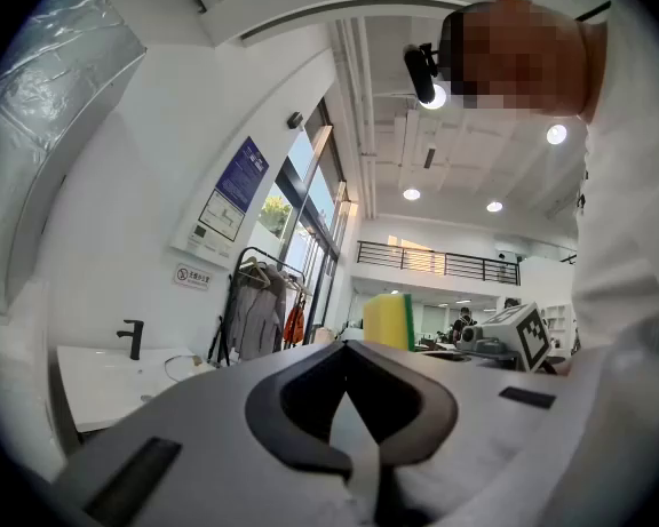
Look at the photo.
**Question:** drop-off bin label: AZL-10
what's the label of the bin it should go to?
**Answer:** AZL-10

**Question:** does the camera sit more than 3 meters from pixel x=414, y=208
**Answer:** yes

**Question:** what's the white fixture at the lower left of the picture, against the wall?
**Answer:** a sink

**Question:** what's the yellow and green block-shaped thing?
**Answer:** a sponge

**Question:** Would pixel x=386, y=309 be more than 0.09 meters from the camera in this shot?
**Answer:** yes

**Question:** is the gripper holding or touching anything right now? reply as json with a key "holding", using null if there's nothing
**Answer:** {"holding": null}

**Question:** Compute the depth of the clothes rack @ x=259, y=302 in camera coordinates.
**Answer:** 1.4 meters, roughly.

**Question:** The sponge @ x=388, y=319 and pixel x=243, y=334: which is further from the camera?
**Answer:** My answer is pixel x=243, y=334.

